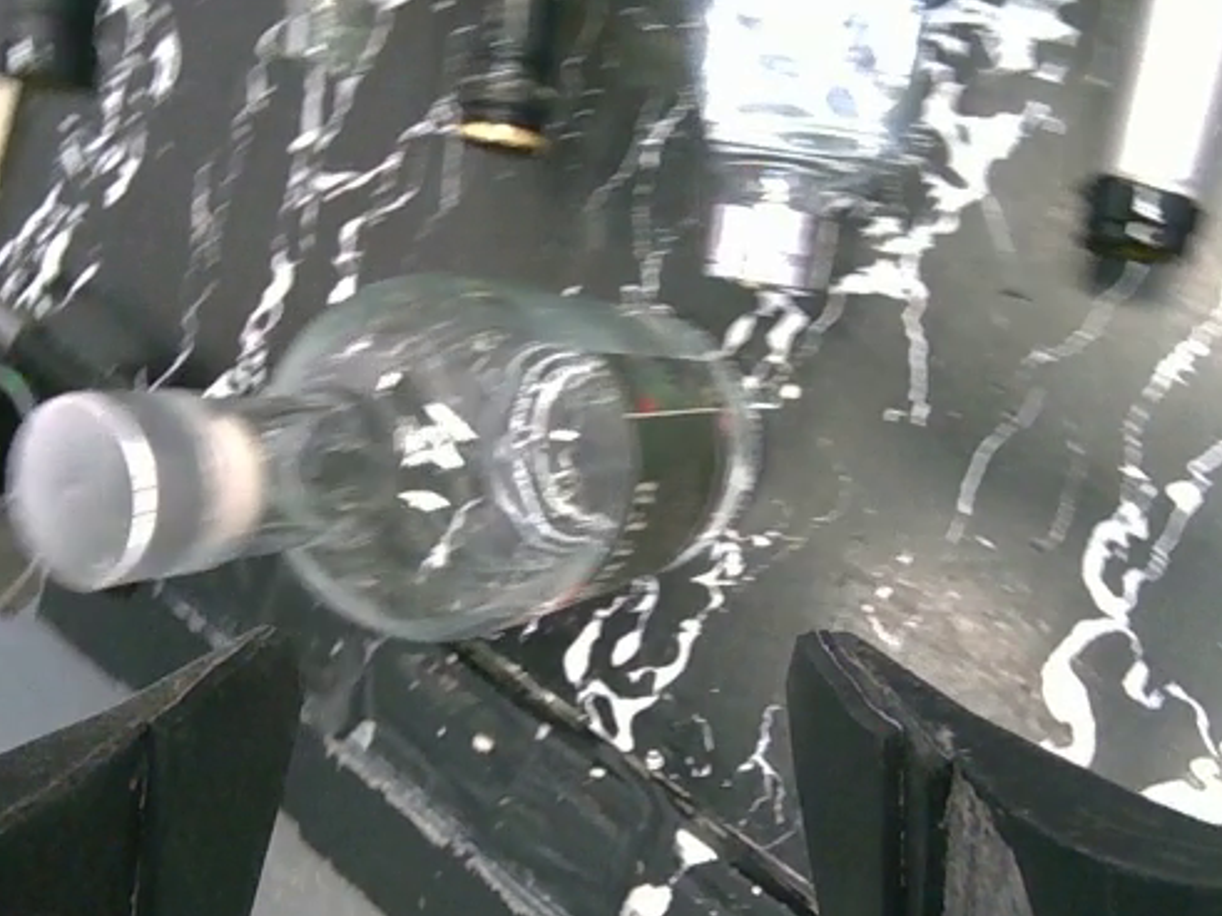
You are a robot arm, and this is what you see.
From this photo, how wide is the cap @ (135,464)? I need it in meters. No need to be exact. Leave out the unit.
0.04

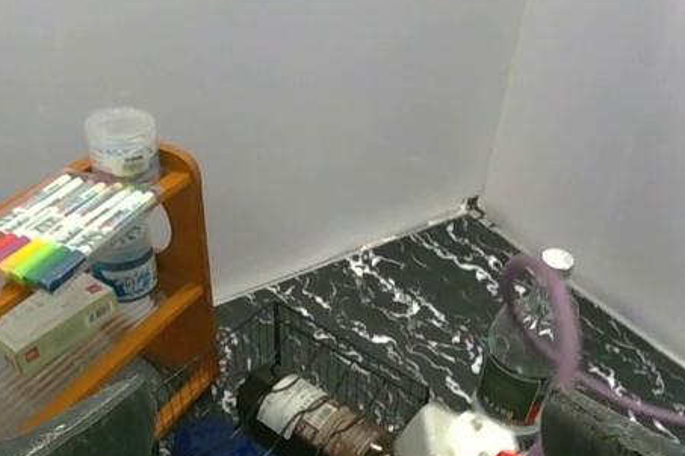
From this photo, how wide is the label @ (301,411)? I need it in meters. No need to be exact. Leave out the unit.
0.05

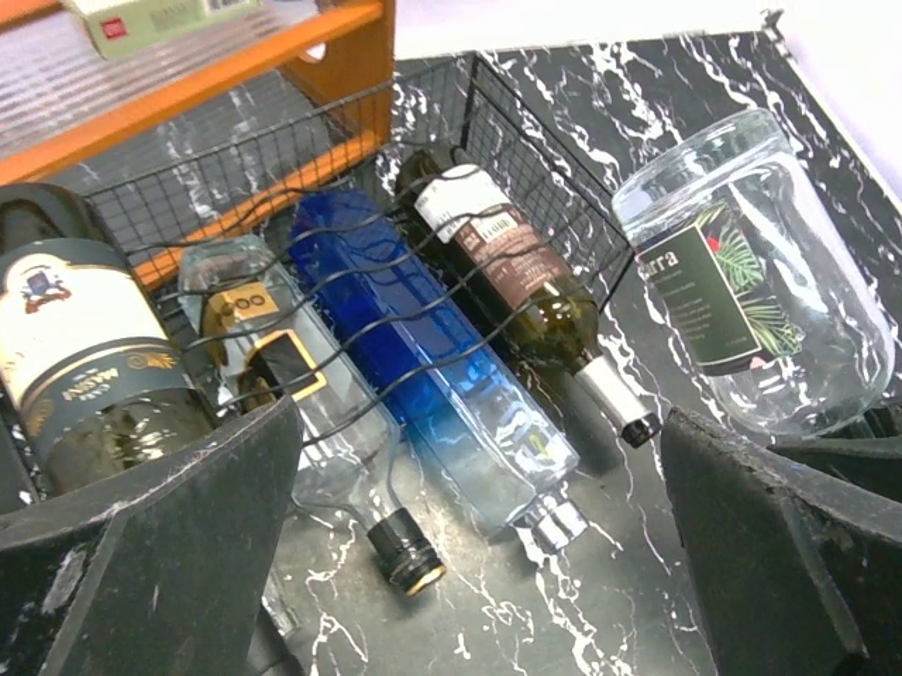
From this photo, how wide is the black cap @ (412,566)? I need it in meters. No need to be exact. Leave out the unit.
0.03

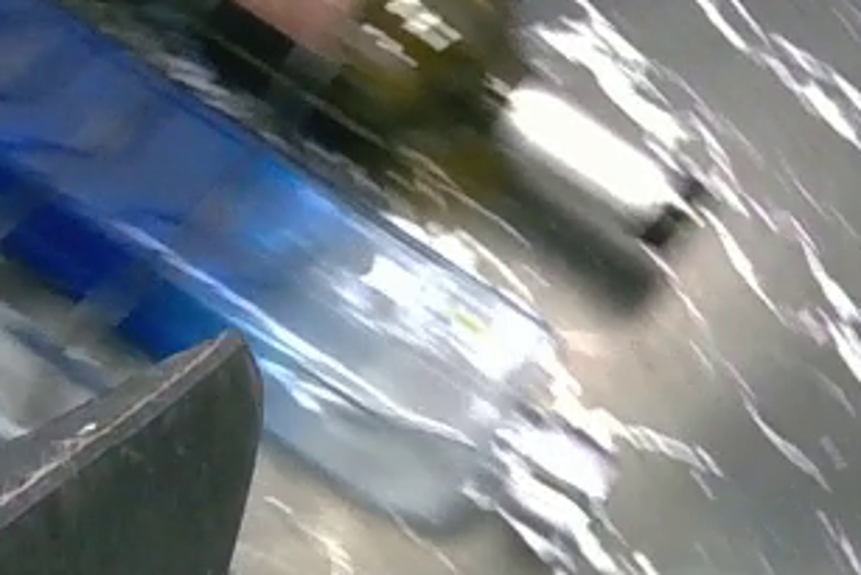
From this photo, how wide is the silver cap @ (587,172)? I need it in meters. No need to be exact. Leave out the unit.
0.03

